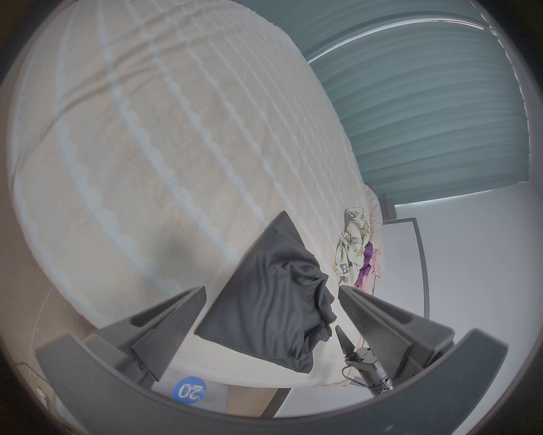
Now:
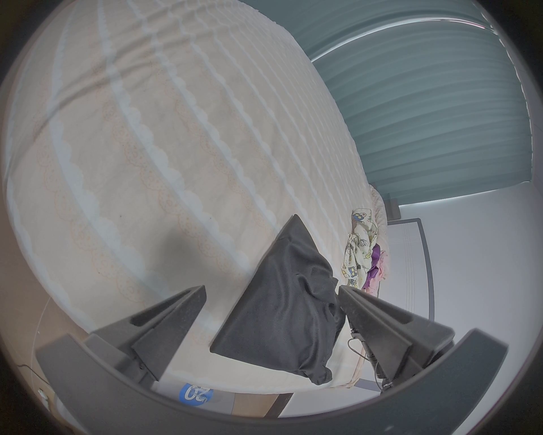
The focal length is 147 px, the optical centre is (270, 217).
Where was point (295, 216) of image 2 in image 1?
[283, 212]
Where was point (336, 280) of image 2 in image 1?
[326, 276]
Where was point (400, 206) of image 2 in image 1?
[395, 206]
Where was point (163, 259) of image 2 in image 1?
[157, 248]
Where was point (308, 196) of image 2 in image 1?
[297, 194]
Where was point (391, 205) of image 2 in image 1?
[387, 205]
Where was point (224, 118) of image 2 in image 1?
[216, 120]
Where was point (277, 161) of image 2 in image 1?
[267, 160]
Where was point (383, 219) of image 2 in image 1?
[378, 218]
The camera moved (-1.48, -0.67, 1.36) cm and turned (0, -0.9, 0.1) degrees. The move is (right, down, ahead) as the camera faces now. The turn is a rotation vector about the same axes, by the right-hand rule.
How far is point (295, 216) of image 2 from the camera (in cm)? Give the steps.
In image 1: (283, 212)
Lens distortion: small
With the camera's turn undone = (283, 212) rotated by (0, 0.9, -0.1) degrees = (285, 212)
Shift in x = 285 − 295 = -10 px
Pixels from centre = 285 − 270 = 15 px
Depth = (focal length × move right − pixels from centre × move ahead) / shift = (147 × (-1.48) − 15 × 1.36) / (-10) = (-217.56 − 20.4) / (-10) = -237.96 / (-10) = 23.8 cm
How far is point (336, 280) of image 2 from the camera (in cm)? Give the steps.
In image 1: (326, 276)
Lens distortion: too large to triangulate
Estimated depth ≈ 32.9 cm
